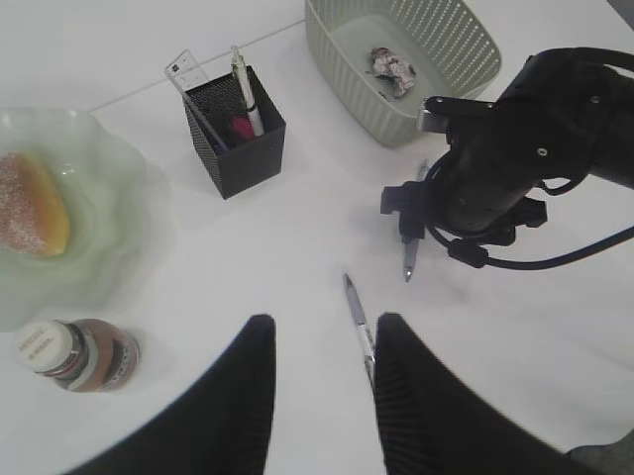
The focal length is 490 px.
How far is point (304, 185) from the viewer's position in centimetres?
55.0

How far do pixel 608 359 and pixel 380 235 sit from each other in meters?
0.276

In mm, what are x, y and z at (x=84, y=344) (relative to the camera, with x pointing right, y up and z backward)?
(-165, -87, -347)

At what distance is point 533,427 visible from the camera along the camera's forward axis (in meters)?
0.493

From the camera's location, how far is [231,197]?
0.534m

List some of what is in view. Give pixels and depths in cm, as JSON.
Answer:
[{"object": "crumpled paper", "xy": [392, 68], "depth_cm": 57.9}, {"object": "white pen", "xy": [245, 89], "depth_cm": 46.2}, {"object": "ruler", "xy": [187, 78], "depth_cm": 43.7}, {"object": "basket", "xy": [436, 30], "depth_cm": 58.7}]

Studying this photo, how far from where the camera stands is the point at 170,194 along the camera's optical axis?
1.731 feet

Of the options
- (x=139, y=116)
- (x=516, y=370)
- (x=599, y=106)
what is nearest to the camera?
(x=599, y=106)

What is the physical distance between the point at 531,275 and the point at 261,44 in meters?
0.422

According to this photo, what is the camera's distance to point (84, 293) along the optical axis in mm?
473

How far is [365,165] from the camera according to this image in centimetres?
56.8

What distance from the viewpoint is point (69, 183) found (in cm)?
51.1

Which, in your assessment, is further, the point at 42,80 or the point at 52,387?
the point at 42,80

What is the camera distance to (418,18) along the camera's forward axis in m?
0.597

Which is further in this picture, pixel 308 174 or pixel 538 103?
pixel 308 174

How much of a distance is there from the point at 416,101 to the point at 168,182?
12.17 inches

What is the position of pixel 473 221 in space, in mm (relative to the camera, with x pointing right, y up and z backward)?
(120, 0, -379)

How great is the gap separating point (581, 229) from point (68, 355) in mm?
540
